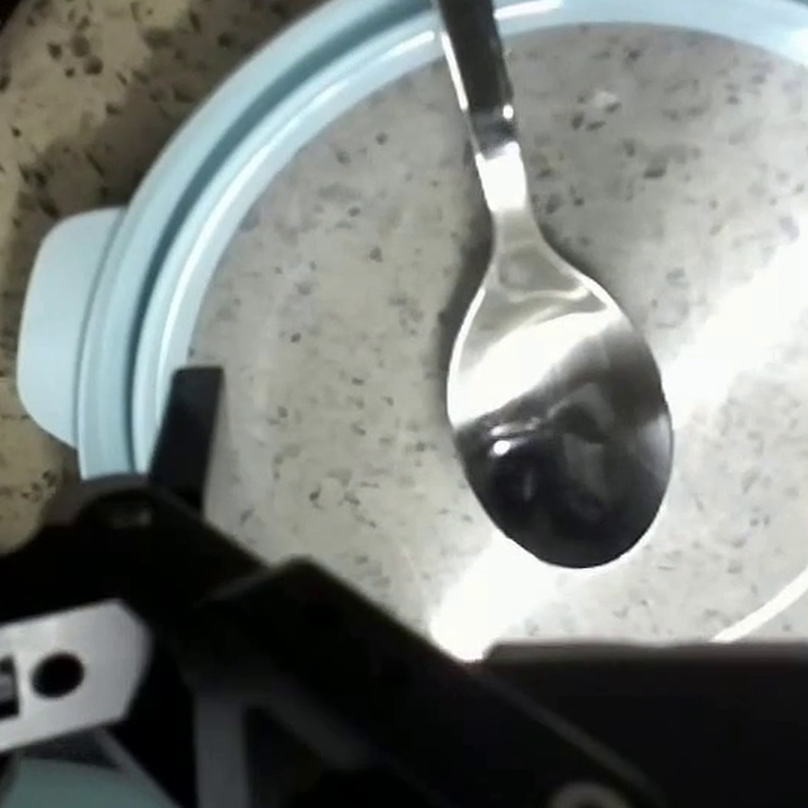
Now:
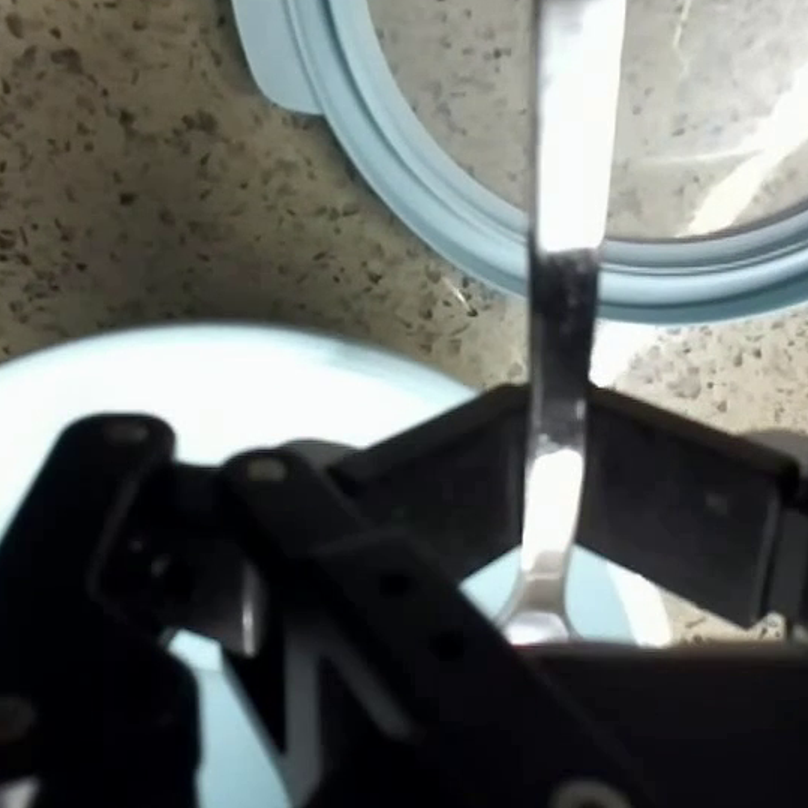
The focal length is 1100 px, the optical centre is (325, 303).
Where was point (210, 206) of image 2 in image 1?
hidden
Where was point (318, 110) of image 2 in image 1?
hidden
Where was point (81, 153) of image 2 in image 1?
out of view
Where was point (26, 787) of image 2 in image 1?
on the gripper
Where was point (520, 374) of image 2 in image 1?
hidden
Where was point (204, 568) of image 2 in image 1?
on the gripper
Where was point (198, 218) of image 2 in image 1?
hidden
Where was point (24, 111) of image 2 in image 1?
out of view
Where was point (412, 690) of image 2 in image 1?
on the gripper
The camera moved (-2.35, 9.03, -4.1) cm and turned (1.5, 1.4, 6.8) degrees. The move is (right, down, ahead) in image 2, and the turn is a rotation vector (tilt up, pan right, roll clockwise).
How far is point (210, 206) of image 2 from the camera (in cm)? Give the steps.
Match in image 1: hidden, so can't triangulate
Estimated depth: about 26.6 cm
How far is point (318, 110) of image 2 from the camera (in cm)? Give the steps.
Match in image 1: hidden, so can't triangulate
Estimated depth: about 24.9 cm
